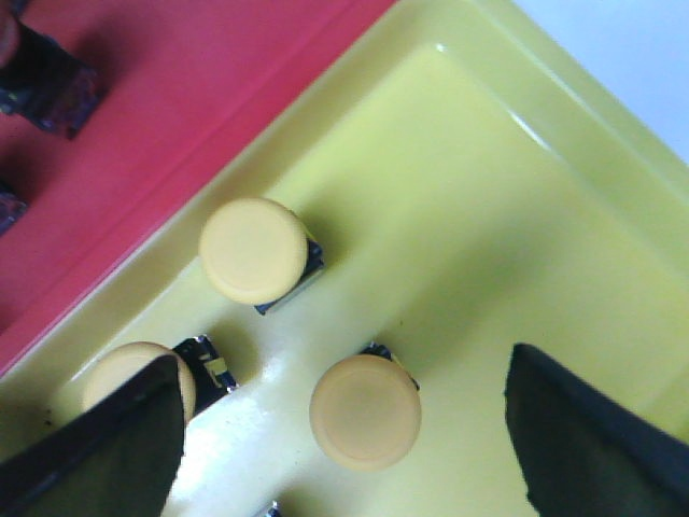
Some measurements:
Q: Is the gripper's left side, from the camera's view, the side facing the yellow mushroom-head push button located at column 121, row 363?
A: yes
Q: If this picture were projected onto a translucent screen, which side would the yellow plastic tray located at column 489, row 207 be on for someone watching from behind it: right or left?
A: left
